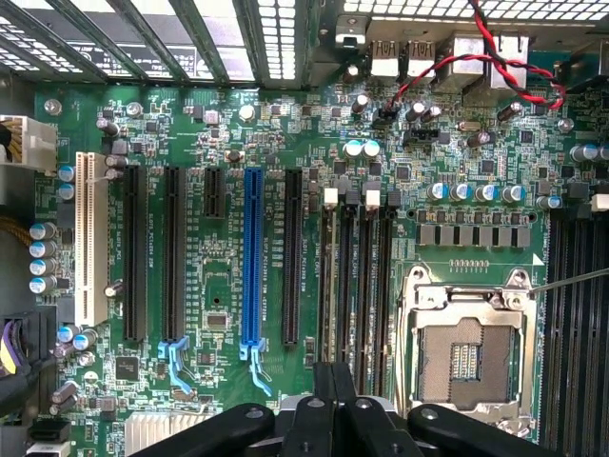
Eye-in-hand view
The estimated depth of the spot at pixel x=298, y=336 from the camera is 204 millimeters.
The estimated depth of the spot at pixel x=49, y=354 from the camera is 193 millimeters.
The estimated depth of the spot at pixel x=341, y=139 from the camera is 201 millimeters.
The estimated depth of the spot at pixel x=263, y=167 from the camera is 200 millimeters.
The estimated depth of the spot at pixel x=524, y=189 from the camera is 197 millimeters.
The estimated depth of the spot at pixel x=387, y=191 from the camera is 185 millimeters.
